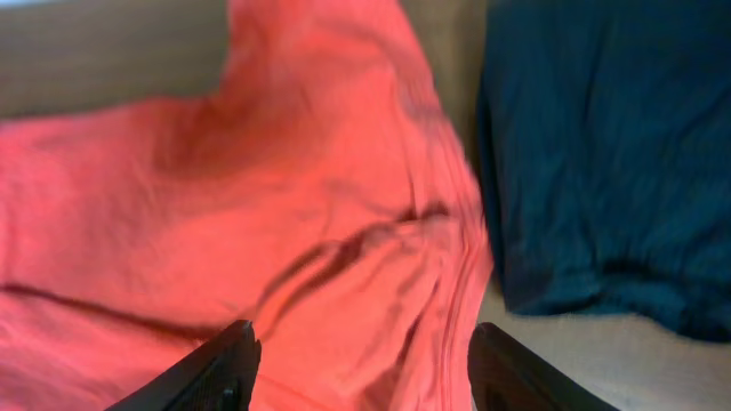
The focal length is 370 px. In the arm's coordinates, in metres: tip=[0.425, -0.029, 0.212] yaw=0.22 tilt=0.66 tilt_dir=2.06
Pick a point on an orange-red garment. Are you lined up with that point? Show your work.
Orange-red garment: at (267, 203)
Going straight down, the gripper lands at: (416, 299)
Gap right in the image ≈ -0.136 m
Gap up in the image ≈ 0.086 m
Image right, in the arm's axes = (cos(yaw), sin(yaw)) = (cos(0.22), sin(0.22)) = (0.976, 0.218)
Image up, in the arm's axes = (-sin(yaw), cos(yaw)) = (-0.218, 0.976)
Move = gap right * image right + gap up * image up = -0.136 * (0.976, 0.218) + 0.086 * (-0.218, 0.976) = (-0.151, 0.054) m
Target = tip + move = (0.425, -0.029) + (-0.151, 0.054) = (0.274, 0.025) m
Length of the move = sqrt((-0.151)^2 + 0.054^2) = 0.160 m
Lined up (within 0.02 m)? 0.160 >= 0.02, so no
